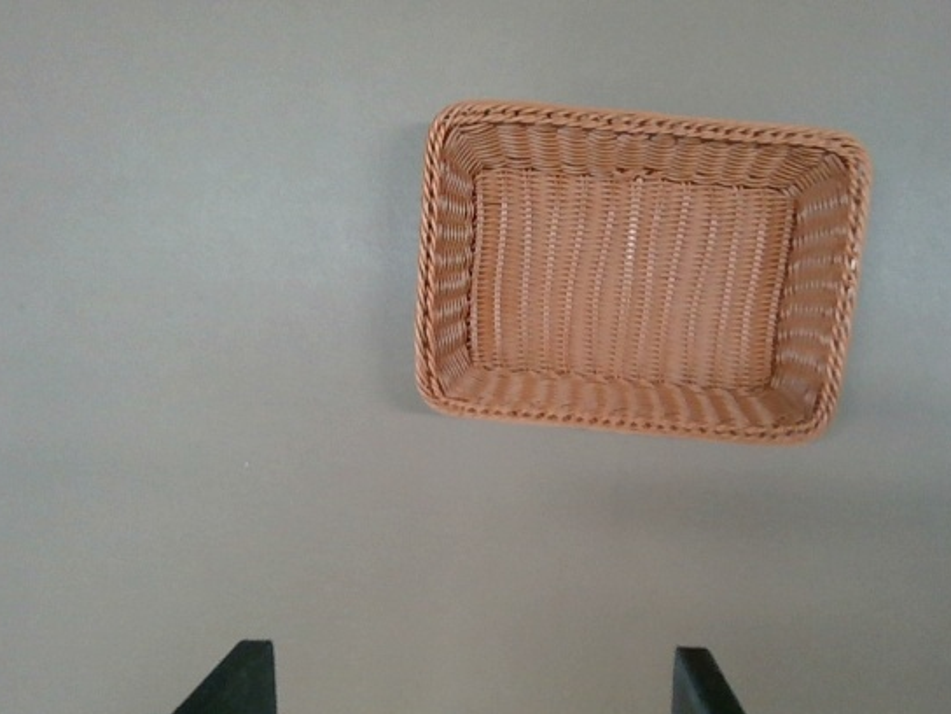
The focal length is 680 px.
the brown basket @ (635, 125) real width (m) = 0.246
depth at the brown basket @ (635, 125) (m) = 0.515
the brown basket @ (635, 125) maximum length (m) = 0.345
